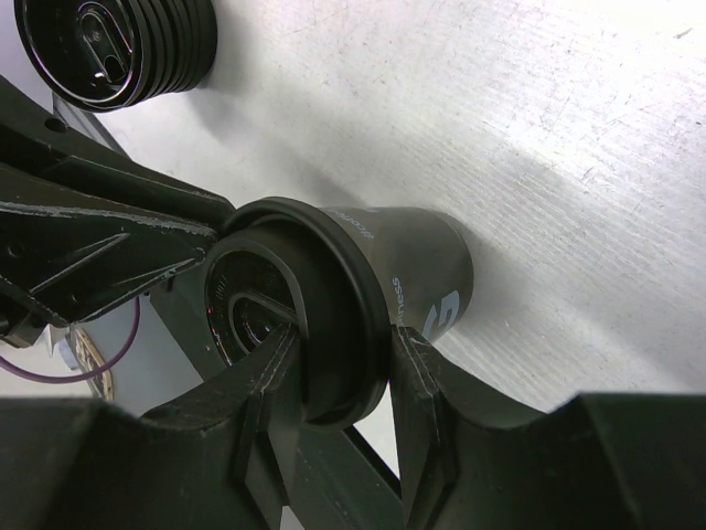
Question: does the point at x=542, y=301 exceed 0.4 m in distance from the camera
Answer yes or no.
Answer: no

Question: need distance the point at x=396, y=107 to the point at x=675, y=120
No need to be exact.
Answer: 0.12 m

Question: I'm trying to tell which is farther from the camera, the point at x=363, y=283 or the takeout coffee at x=425, y=277.
Answer: the takeout coffee at x=425, y=277

Question: Distance from camera to the point at x=509, y=290: does it exceed 0.11 m? Answer yes or no.
Answer: yes

Question: Compare the point at x=616, y=86 with the point at x=396, y=107: which one is closer to the camera?
Answer: the point at x=616, y=86

Question: Does the camera see the point at x=21, y=455 from a shorter distance than the point at x=675, y=120? Answer yes or no.
Answer: yes

Question: How far is the takeout coffee at x=425, y=277 to the point at x=509, y=290? No need to be exact.
Answer: 0.05 m

Question: distance the point at x=542, y=301 and the point at x=616, y=86
No need to be exact.
Answer: 0.09 m

